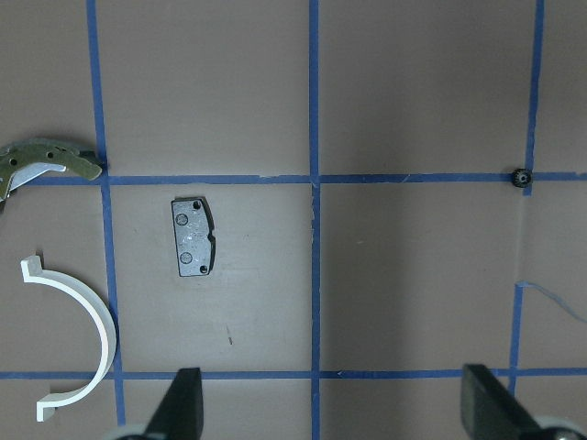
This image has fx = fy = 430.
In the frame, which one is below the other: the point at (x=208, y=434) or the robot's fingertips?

In the frame, the point at (x=208, y=434) is below the robot's fingertips.

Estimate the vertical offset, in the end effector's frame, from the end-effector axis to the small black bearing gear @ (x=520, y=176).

Go 72 mm up.

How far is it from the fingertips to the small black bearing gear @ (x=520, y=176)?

That's about 409 mm.

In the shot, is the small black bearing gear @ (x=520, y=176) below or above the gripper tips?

The small black bearing gear @ (x=520, y=176) appears above the gripper tips in the shot.

